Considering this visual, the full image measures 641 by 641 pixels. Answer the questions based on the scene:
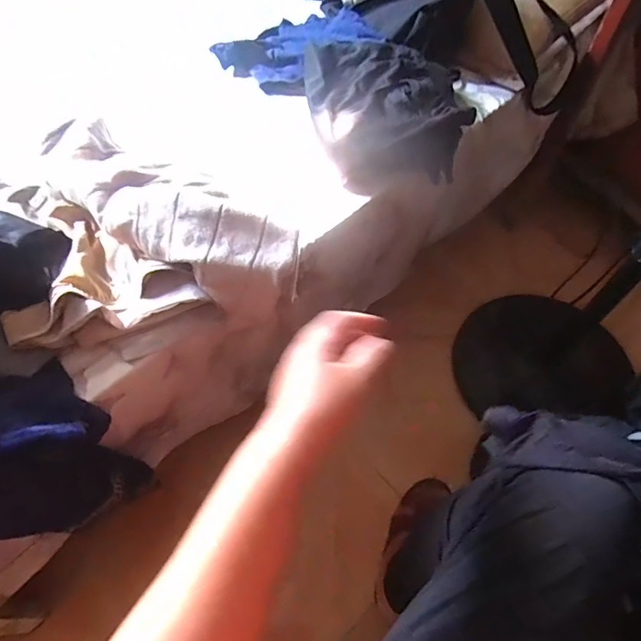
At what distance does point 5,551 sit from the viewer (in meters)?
0.572

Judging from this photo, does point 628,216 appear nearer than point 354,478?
No

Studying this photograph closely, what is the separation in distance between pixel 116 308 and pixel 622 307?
1134 millimetres

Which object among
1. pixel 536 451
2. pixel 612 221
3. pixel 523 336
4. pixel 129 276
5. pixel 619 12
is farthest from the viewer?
pixel 612 221

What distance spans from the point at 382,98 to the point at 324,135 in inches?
4.25

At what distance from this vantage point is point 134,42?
915 mm

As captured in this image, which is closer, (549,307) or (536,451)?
(536,451)

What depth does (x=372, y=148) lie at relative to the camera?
65.7cm

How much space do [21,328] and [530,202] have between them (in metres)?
1.142

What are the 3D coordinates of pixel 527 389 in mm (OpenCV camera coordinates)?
(448, 149, 993)

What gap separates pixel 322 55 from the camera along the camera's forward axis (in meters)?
0.756

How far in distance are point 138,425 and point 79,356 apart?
0.125 meters

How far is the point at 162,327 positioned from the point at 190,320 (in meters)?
0.033

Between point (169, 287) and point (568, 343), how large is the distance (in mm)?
888

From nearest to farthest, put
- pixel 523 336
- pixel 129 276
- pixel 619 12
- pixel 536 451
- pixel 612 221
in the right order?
pixel 536 451
pixel 129 276
pixel 619 12
pixel 523 336
pixel 612 221

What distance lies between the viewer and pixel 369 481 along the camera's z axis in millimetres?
931

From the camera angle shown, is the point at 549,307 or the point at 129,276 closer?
the point at 129,276

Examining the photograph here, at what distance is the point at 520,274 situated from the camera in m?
1.249

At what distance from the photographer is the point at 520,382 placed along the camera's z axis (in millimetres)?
996

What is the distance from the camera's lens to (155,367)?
1.868ft

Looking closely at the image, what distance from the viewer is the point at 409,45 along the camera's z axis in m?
0.779

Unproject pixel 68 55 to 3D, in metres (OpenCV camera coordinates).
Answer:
(-0.492, -0.517, 0.894)

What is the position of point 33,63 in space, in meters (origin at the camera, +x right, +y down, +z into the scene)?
(-0.551, -0.493, 0.878)
